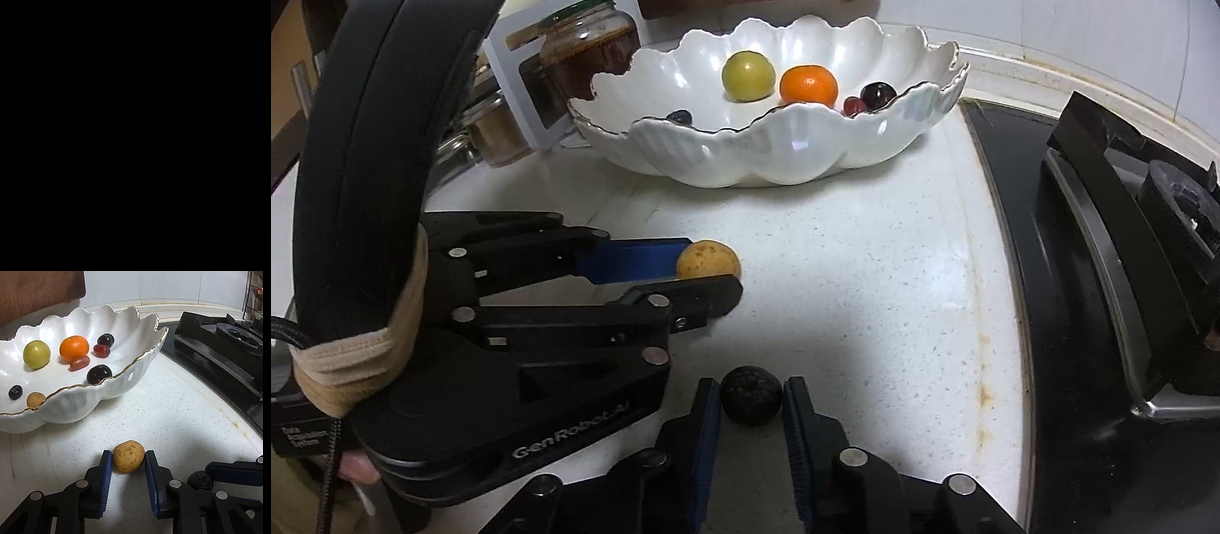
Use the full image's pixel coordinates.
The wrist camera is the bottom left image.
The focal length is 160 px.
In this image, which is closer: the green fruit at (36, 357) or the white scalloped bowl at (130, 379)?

The white scalloped bowl is closer to the camera.

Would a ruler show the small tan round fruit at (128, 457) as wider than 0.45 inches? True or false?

True

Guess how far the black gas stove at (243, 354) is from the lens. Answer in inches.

Looks like 6.4 inches.

